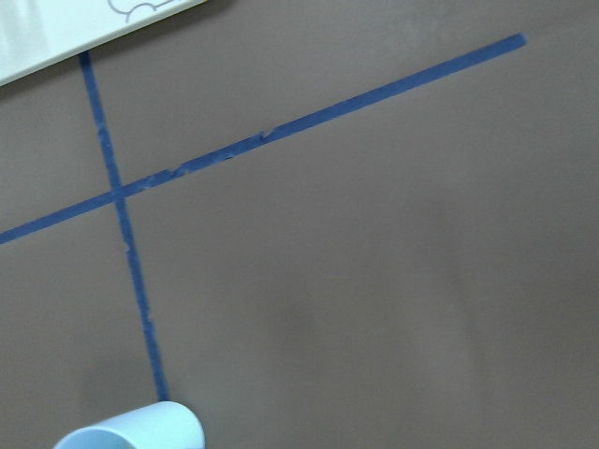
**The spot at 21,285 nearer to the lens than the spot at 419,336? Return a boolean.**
False

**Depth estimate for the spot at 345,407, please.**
About 305 mm from the camera.

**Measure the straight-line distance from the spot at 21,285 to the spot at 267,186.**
They're about 231 mm apart.

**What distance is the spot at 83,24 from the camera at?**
Estimated at 372 mm.

